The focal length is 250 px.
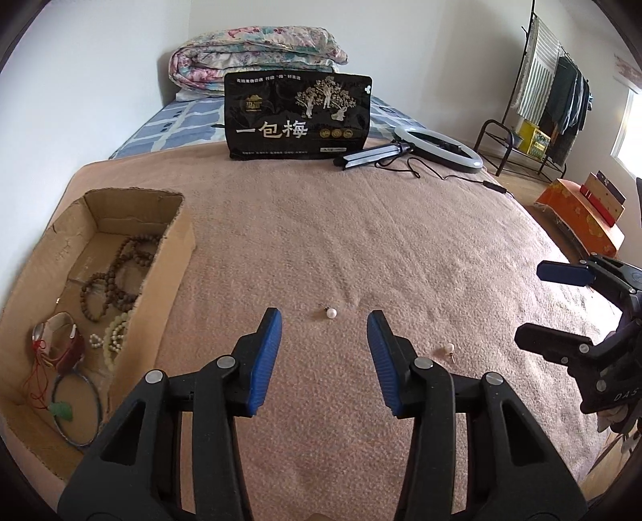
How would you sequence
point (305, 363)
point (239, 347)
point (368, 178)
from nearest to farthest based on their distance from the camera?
point (239, 347) < point (305, 363) < point (368, 178)

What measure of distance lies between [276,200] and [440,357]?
260mm

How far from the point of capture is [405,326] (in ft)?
0.670

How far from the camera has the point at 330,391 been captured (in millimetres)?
161

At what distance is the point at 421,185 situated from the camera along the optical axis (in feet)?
1.310

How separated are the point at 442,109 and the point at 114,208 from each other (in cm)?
213.2

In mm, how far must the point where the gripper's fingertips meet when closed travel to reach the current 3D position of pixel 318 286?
96

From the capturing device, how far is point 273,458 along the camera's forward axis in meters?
0.121

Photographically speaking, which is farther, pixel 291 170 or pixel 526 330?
pixel 291 170

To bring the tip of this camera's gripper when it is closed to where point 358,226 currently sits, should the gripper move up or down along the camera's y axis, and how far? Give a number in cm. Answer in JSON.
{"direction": "up", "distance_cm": 6.7}

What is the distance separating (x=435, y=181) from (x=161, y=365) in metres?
0.489

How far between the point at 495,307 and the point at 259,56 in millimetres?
1093

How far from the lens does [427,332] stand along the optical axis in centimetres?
20.2

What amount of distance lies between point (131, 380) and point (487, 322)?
0.315m

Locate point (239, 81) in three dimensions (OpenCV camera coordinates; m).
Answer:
(-0.123, -0.257, 0.290)

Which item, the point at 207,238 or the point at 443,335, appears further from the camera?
the point at 207,238

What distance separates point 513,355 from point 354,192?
29.9 centimetres

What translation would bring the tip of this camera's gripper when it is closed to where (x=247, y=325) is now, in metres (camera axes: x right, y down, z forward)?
(-0.060, 0.024, 0.059)

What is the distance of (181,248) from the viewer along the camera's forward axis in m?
0.198

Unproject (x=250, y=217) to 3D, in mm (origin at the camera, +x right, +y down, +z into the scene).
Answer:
(-84, -42, 283)

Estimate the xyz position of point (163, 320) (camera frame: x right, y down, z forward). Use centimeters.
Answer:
(-12.9, 5.6, 16.6)

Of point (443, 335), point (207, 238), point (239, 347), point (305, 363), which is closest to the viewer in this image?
point (239, 347)

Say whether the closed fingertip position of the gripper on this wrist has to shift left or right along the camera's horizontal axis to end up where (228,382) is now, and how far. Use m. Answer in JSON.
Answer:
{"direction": "left", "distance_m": 0.030}

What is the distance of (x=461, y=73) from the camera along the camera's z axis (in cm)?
133.1

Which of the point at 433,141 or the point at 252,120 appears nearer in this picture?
the point at 252,120

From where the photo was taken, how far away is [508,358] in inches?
7.29

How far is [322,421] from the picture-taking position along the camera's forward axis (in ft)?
0.472
